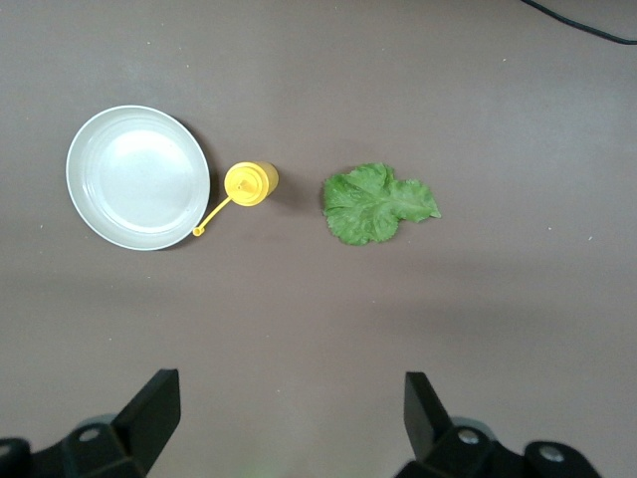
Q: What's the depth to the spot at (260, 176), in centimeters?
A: Approximately 40.8 centimeters.
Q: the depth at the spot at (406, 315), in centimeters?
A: Around 59.5 centimeters.
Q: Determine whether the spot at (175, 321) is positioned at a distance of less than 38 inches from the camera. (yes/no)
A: Yes
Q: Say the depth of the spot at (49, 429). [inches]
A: That's 25.0 inches.
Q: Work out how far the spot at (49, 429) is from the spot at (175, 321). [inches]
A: 11.7 inches
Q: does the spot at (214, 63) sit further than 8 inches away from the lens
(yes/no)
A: Yes
